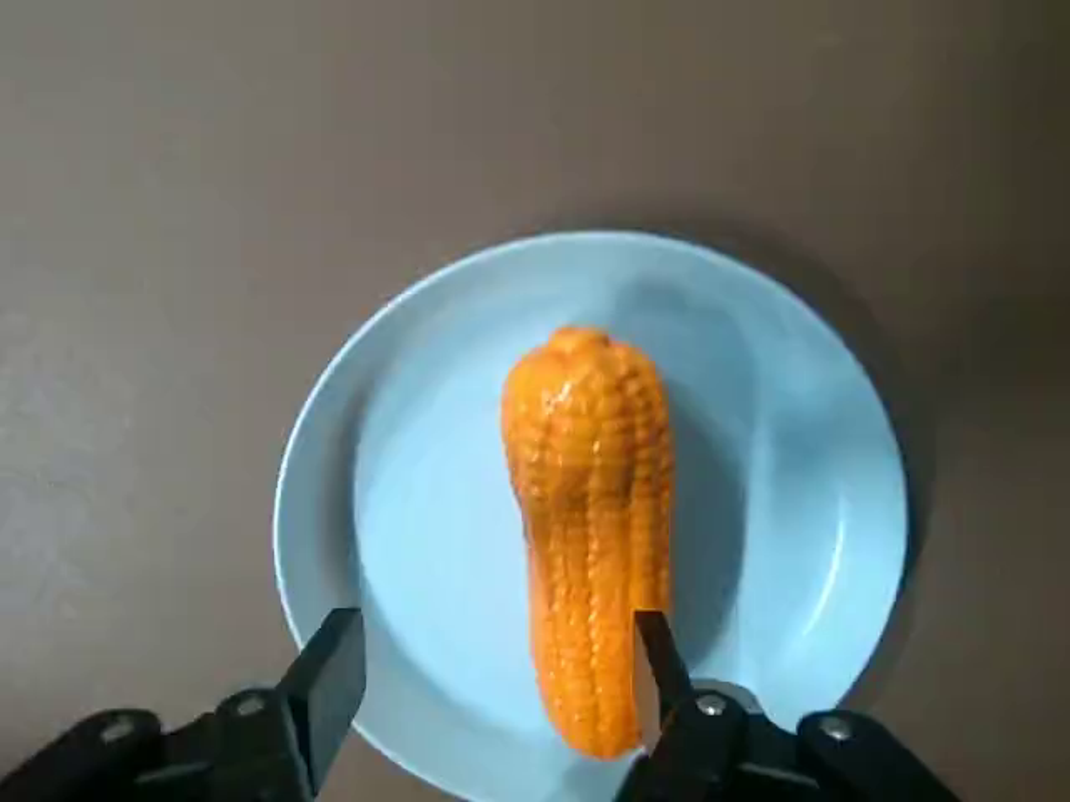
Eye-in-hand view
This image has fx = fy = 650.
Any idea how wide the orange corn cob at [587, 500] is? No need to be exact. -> around 4 cm
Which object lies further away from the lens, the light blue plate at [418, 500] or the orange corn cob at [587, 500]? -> the light blue plate
